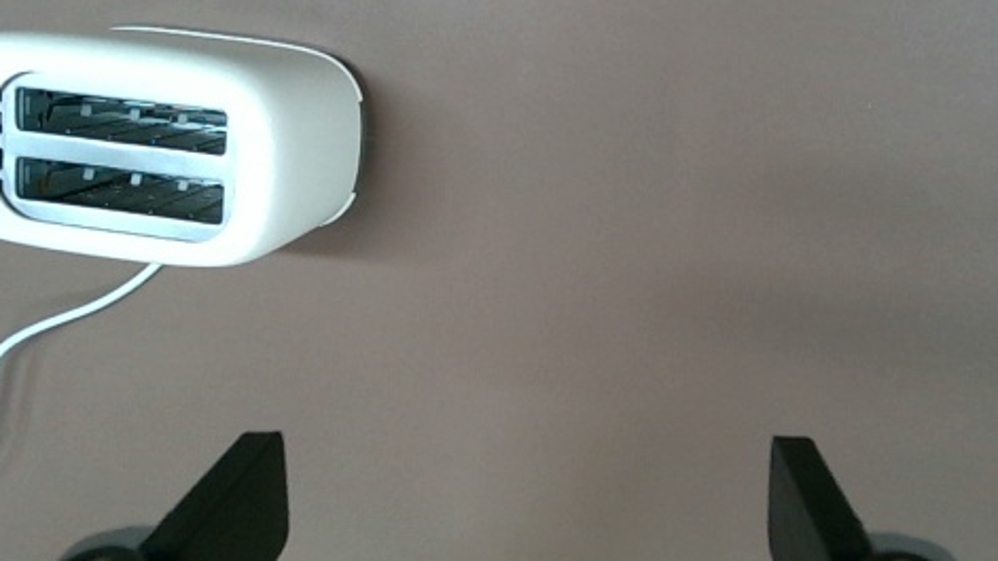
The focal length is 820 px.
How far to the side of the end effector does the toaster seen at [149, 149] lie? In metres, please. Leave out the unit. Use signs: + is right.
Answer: -0.246
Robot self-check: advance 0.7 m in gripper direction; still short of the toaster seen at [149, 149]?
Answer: Nope.
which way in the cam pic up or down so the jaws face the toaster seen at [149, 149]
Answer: up
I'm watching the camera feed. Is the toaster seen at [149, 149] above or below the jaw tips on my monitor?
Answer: Above.
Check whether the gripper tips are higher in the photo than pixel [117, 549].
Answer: Yep.
